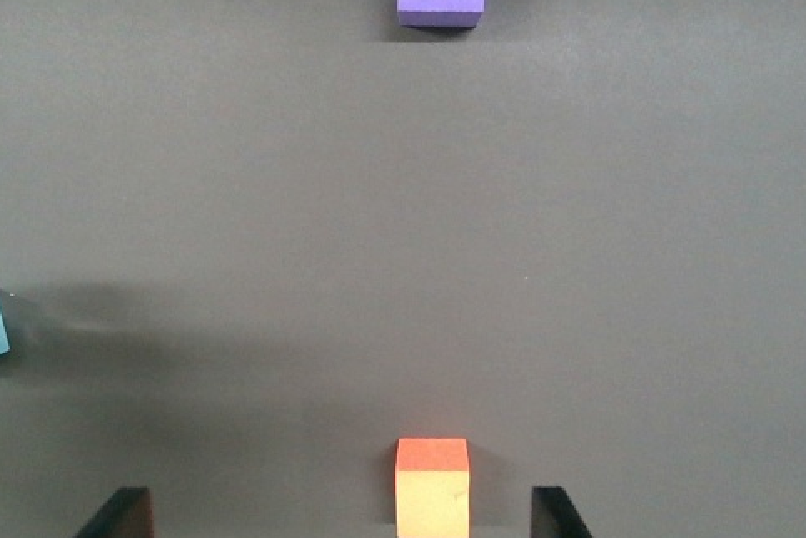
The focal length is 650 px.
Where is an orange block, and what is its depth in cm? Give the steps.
Position in the image: (431, 463)
Opposite edges: (396, 488), (468, 488)
Span in pixels = 468 - 396 = 72 px
Actual span: about 5.9 cm
Distance from the camera = focal length * actual span / span in pixels = 650 * 5.9 / 72 = 53.3 cm
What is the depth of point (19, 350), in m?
0.600
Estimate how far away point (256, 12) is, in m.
0.526
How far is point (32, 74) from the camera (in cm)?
55.0
